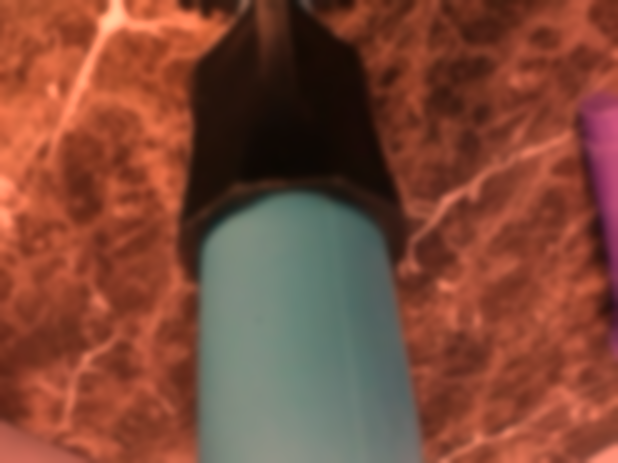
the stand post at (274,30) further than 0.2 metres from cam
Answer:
No
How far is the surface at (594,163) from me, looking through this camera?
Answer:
The camera is 0.296 metres from the surface at (594,163).
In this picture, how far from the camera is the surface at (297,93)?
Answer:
The surface at (297,93) sits about 0.091 metres away.
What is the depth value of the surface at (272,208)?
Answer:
I'd say 0.087 metres.
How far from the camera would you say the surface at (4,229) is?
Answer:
I'd say 0.346 metres.
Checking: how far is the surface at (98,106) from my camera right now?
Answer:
0.297 metres, roughly.
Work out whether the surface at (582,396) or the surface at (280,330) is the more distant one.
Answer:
Farther: the surface at (582,396)
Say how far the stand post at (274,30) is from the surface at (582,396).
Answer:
Estimated: 0.480 metres.
